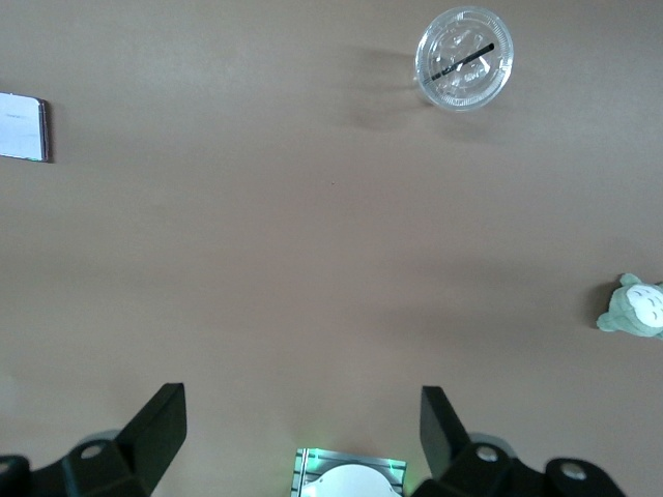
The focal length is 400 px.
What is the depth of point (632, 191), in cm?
57.3
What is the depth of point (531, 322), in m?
0.63
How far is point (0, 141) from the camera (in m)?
0.56
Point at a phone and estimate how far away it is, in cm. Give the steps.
Pixel: (24, 125)
Endpoints: (25, 96), (25, 159)
Span in pixels = 159 - 96 = 63 px
True span ≈ 8.6 cm
Distance = focal length × true span / span in pixels = 400 × 8.6 / 63 = 54.6 cm
